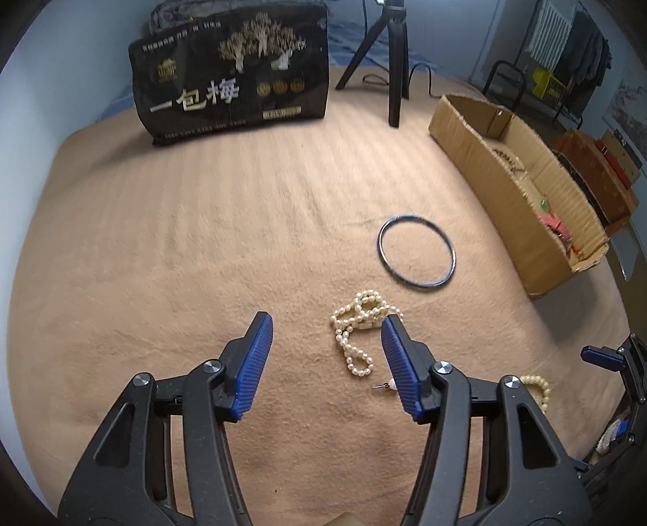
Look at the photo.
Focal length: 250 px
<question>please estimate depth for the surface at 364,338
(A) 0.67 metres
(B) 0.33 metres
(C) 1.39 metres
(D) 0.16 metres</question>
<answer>D</answer>
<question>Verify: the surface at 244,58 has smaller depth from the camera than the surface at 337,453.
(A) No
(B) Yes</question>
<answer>A</answer>
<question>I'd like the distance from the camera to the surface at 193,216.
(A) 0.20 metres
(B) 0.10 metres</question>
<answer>A</answer>
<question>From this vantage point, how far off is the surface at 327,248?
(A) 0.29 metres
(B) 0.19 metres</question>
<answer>B</answer>
